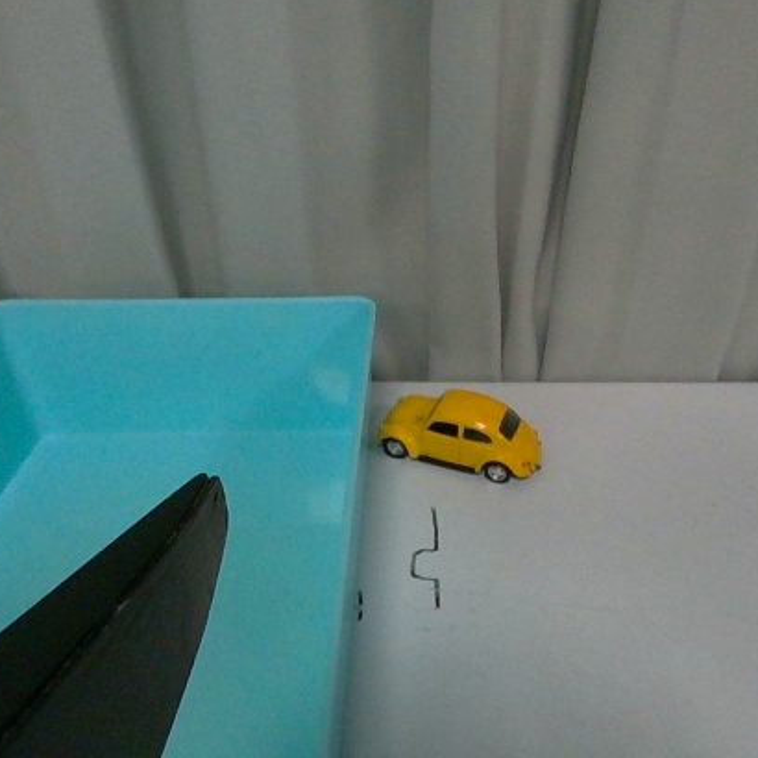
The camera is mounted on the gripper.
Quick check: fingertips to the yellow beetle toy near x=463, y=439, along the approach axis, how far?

The yellow beetle toy near x=463, y=439: 28.7cm.

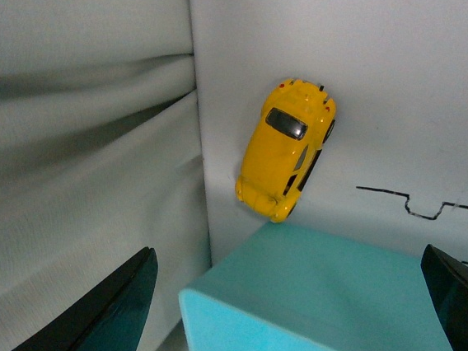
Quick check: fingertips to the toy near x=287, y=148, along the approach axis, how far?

The toy near x=287, y=148: 10.9cm.

